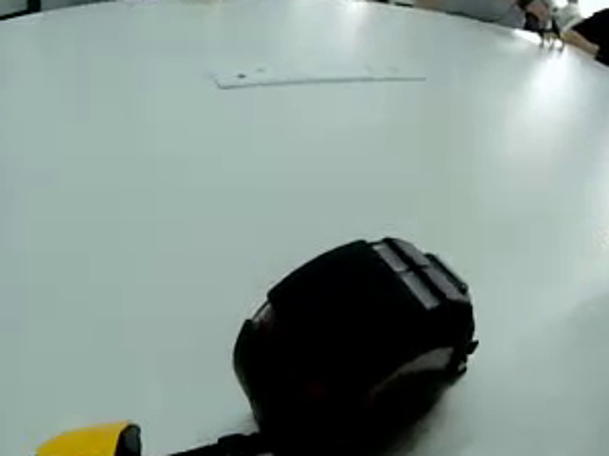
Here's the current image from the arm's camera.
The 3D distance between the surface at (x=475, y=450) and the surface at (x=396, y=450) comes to 0.039 m.
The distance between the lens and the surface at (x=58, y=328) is 0.208 m.
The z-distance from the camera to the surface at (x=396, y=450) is 0.171 m.
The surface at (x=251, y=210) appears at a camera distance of 0.299 m.
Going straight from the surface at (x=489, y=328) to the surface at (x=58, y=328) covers 0.249 m.
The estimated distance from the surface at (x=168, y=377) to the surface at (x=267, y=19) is 0.750 m.
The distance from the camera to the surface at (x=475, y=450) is 0.170 m.
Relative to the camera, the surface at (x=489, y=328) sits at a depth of 0.228 m.
